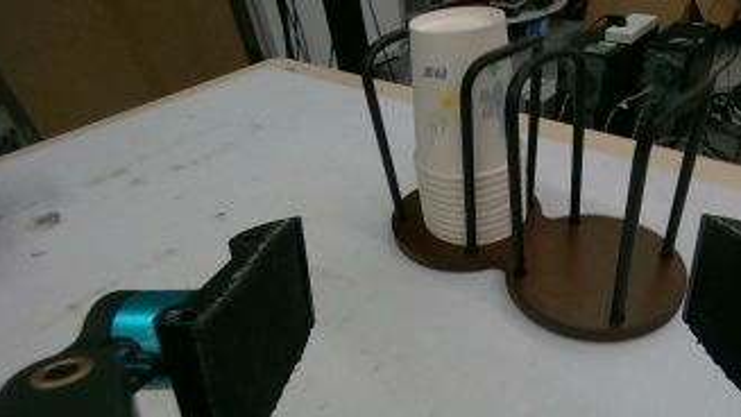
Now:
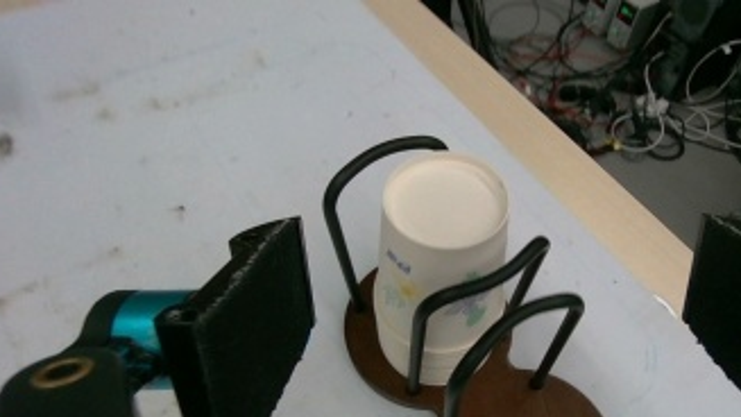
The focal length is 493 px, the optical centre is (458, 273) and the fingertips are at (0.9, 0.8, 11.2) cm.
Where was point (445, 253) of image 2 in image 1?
[468, 36]
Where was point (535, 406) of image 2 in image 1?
[583, 234]
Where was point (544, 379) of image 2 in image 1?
[579, 216]
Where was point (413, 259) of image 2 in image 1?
[445, 58]
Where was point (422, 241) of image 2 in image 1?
[449, 32]
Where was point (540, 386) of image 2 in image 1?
[578, 222]
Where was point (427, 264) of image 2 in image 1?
[455, 53]
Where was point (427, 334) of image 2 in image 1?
[474, 153]
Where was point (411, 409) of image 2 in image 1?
[475, 272]
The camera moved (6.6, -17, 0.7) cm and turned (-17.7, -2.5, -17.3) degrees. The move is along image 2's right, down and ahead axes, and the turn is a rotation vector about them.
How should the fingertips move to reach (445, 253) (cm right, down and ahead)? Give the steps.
Same point in image 1: (468, 36)
Lens distortion: small
Corrected for the turn = (468, 36) rotated by (17.7, 2.5, 17.3) degrees = (608, -170)
Disparity in y = -170 - 253 = -423 px
Pixels from centre = -170 - 273 = -443 px
Depth = (focal length × move down - pixels from centre × move ahead) / disparity = (493 × (-17) - (-443) × 0.7) / (-423) = (-8381 - (-310.1)) / (-423) = -8070.9 / (-423) = 19.1 cm
Right of the camera = (x - centre x) × depth / focal length = (445 - 458) × 19.1 / 493 = -0.5 cm
Down from the camera = (y - centre y) × depth / focal length = (253 - 273) × 19.1 / 493 = -0.8 cm
Offset = (right, down, depth) - fingertips = (-0.5, -0.8, 19.1) - (0.9, 0.8, 11.2) = (-1.4, -1.6, 7.9) cm
Would the fingertips close on that exact spot? no
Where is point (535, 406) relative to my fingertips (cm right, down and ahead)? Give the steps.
Same point in image 1: (583, 234)
Lens distortion: small
Corrected for the turn = (583, 234) rotated by (17.7, 2.5, 17.3) degrees = (645, 120)
Disparity in y = 120 - 406 = -286 px
Pixels from centre = 120 - 273 = -153 px
Depth = (focal length × move down - pixels from centre × move ahead) / disparity = (493 × (-17) - (-153) × 0.7) / (-286) = (-8381 - (-107.1)) / (-286) = -8273.9 / (-286) = 28.9 cm
Right of the camera = (x - centre x) × depth / focal length = (535 - 458) × 28.9 / 493 = 4.5 cm
Down from the camera = (y - centre y) × depth / focal length = (406 - 273) × 28.9 / 493 = 7.8 cm
Offset = (right, down, depth) - fingertips = (4.5, 7.8, 28.9) - (0.9, 0.8, 11.2) = (3.6, 7.0, 17.7) cm
Would the fingertips close on that exact spot? no
